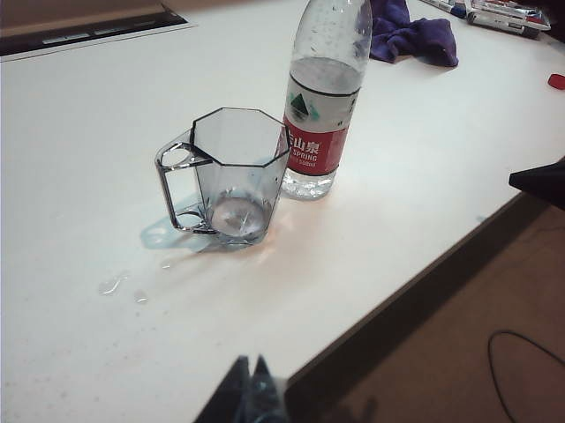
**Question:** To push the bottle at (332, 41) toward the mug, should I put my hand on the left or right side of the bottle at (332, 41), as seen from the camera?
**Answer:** right

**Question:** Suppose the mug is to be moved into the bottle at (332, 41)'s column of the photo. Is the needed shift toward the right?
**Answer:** yes

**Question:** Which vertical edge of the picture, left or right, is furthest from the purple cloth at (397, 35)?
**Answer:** left

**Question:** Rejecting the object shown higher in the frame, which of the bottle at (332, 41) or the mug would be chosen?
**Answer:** the mug

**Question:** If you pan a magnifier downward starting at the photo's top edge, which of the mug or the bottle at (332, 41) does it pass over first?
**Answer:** the bottle

